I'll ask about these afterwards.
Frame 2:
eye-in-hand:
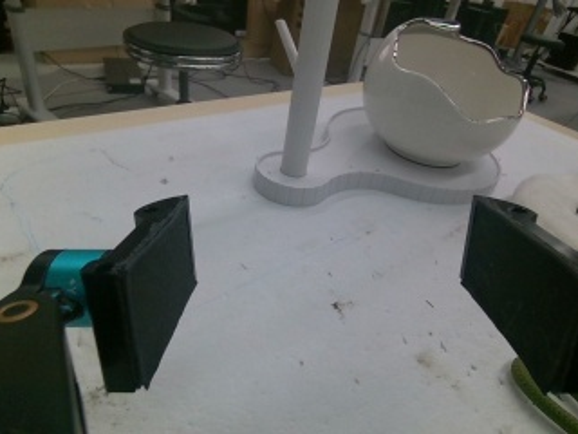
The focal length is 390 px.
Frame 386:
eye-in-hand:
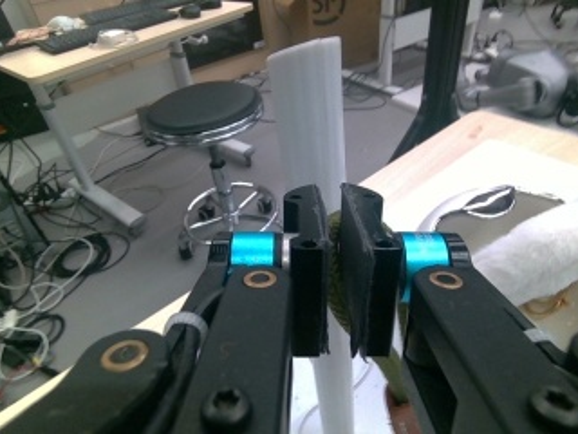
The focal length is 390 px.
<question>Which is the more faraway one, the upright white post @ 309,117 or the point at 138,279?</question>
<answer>the point at 138,279</answer>
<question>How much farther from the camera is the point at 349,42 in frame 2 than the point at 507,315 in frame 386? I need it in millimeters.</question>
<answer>2371 millimeters</answer>
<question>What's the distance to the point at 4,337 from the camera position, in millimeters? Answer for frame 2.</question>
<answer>57 millimeters</answer>
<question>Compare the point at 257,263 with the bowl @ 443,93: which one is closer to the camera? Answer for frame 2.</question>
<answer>the point at 257,263</answer>
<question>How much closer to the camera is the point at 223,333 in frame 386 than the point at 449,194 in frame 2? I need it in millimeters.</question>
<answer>256 millimeters</answer>
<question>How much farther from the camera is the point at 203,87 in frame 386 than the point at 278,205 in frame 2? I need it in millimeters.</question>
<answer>843 millimeters</answer>
